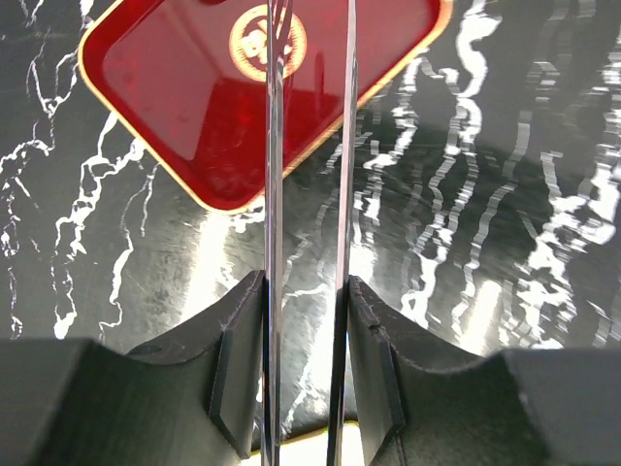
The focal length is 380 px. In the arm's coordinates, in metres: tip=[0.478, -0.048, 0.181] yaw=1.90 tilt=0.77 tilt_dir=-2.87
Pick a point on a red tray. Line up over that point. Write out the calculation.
Red tray: at (176, 65)
Where the gripper would land: (297, 240)
Error right in the picture ≈ -0.095 m
Error up in the picture ≈ 0.135 m
Picture right, in the arm's axes = (cos(yaw), sin(yaw)) = (cos(1.90), sin(1.90)) = (-0.323, 0.946)
Picture up, in the arm's axes = (-sin(yaw), cos(yaw)) = (-0.946, -0.323)
Move = error right · picture right + error up · picture up = -0.095 · (-0.323, 0.946) + 0.135 · (-0.946, -0.323) = (-0.097, -0.133) m
Goal = tip + move = (0.478, -0.048) + (-0.097, -0.133) = (0.381, -0.181) m
Length of the move = √((-0.097)² + (-0.133)²) = 0.165 m
Already lined up (within 0.02 m)? 0.165 ≥ 0.02, so no
